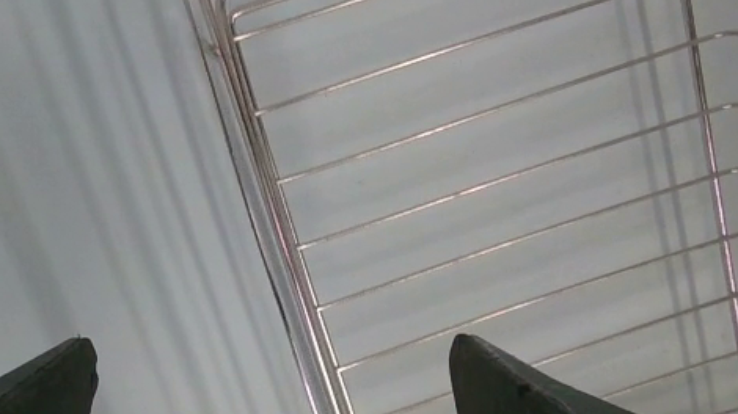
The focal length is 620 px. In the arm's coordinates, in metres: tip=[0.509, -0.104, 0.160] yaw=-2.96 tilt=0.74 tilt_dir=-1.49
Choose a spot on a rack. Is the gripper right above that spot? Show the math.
Rack: at (498, 107)
Spot straight below the gripper: (245, 272)
Gap right in the picture ≈ 0.118 m
Gap up in the picture ≈ 0.076 m
Picture right, in the arm's axes = (cos(yaw), sin(yaw)) = (cos(-2.96), sin(-2.96)) = (-0.984, -0.181)
Picture up, in the arm's axes = (-sin(yaw), cos(yaw)) = (0.181, -0.984)
Move = gap right * picture right + gap up * picture up = 0.118 * (-0.984, -0.181) + 0.076 * (0.181, -0.984) = (-0.102, -0.096) m
New position = tip + move = (0.509, -0.104) + (-0.102, -0.096) = (0.407, -0.200) m
Distance to move = sqrt((-0.102)^2 + (-0.096)^2) = 0.140 m
Lined up (within 0.02 m)? 0.140 >= 0.02, so no
